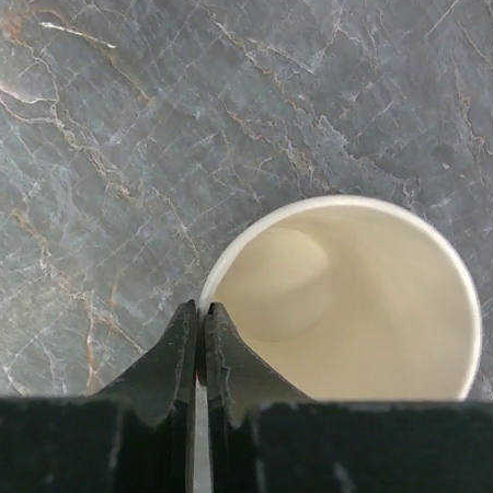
- Is the lidless white cup at [358, 302] still farther away than 20 millimetres along the line the tool tip is pointing? Answer in JSON.
- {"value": true}
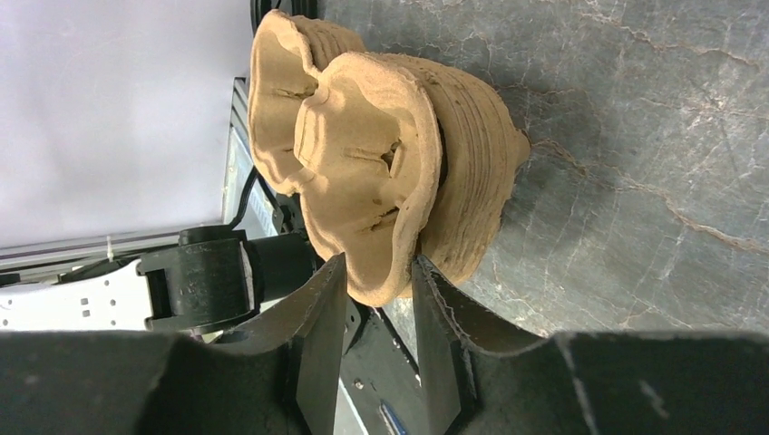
- Is the cardboard cup tray at [363, 181] still farther away than 200 millimetres along the line the tool tip is pointing? Answer in JSON.
- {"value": false}
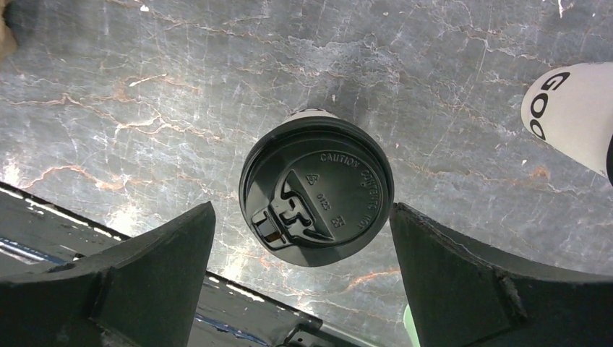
- Is the lidless white cup at [575, 116] still farther away than 50 millimetres along the line the tool tip is pointing? Answer in JSON.
- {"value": true}
